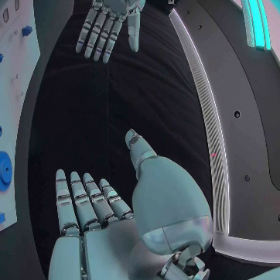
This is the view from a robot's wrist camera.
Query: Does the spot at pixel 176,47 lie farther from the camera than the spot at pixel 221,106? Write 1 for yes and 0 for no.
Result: 1
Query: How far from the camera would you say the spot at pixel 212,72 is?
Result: Its depth is about 1.23 m.
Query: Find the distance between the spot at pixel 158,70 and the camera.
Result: Depth: 1.08 m.
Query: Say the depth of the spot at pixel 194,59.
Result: Around 1.50 m.
